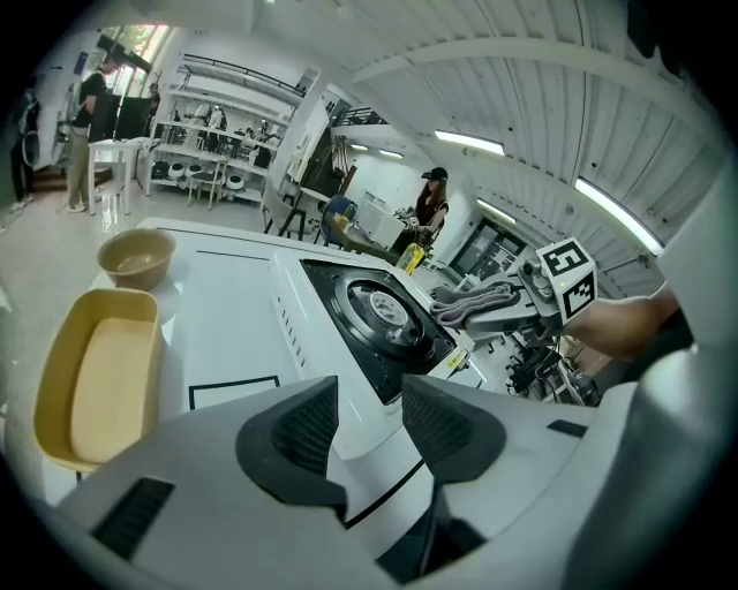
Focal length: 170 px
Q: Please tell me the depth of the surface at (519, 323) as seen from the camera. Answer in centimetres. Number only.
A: 19
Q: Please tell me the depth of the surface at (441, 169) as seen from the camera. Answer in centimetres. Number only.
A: 145
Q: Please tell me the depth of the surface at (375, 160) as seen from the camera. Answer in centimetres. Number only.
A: 520
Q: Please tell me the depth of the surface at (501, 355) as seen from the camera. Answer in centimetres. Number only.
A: 316
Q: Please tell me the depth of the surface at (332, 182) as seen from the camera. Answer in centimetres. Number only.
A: 290
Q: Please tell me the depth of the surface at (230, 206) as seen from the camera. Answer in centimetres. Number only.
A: 210
